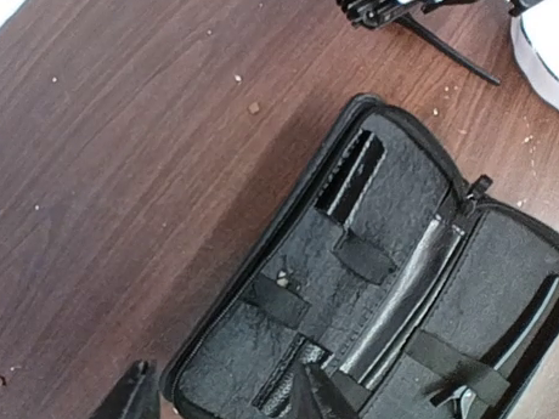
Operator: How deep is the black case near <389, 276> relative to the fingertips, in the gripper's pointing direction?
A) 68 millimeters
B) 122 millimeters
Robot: B
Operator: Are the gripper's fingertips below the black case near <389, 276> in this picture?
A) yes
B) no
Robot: A
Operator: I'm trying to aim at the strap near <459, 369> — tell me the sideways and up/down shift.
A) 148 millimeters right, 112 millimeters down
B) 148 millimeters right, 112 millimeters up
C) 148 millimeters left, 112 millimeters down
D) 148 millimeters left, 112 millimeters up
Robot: A
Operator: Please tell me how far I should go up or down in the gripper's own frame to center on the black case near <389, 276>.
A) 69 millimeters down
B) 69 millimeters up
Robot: A
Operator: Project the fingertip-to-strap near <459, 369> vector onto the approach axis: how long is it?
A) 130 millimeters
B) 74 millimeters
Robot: B
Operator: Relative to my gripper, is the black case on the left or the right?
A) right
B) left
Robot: A
